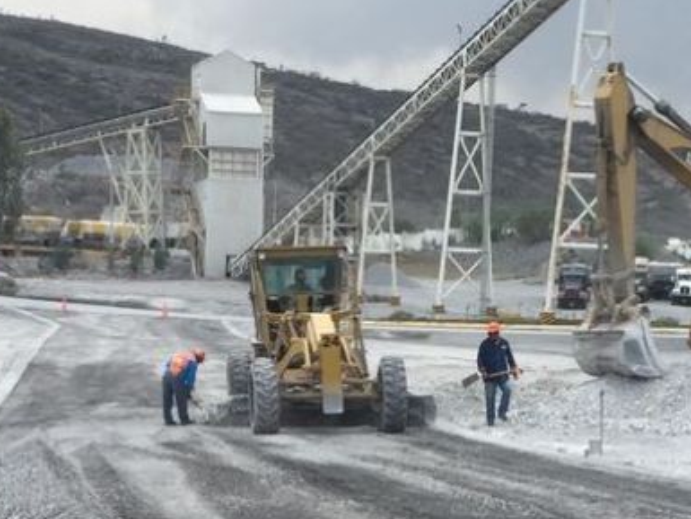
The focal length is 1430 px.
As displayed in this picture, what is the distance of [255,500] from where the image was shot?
13.8 metres

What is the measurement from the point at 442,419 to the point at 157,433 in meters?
5.04

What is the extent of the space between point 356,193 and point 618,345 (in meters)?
41.4

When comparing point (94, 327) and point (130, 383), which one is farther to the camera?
point (94, 327)

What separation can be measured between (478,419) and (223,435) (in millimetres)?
4752

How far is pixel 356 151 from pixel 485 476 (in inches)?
1765

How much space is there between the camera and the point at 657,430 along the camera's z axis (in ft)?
71.3

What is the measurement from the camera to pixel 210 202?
250 feet

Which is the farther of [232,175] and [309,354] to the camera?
[232,175]

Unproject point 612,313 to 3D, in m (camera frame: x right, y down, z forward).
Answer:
(4.32, 0.87, 23.22)

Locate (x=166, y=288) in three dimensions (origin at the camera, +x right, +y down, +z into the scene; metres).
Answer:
(-9.10, 1.45, 72.80)

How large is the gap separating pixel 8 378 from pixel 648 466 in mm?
18203

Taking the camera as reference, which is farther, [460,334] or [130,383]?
[460,334]

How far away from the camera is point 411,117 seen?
5417 cm

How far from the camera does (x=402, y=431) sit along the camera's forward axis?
70.5 ft

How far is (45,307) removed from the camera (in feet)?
202

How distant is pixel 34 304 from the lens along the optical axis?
2514 inches

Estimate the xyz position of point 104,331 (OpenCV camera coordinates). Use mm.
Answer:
(-8014, 2384, 47936)

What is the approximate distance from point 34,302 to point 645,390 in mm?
46324

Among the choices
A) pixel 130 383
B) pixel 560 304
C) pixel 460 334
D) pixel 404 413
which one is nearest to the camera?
pixel 404 413

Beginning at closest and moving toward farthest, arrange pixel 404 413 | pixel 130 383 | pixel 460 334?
pixel 404 413
pixel 130 383
pixel 460 334

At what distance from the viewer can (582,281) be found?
213ft

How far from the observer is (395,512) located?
1295 cm
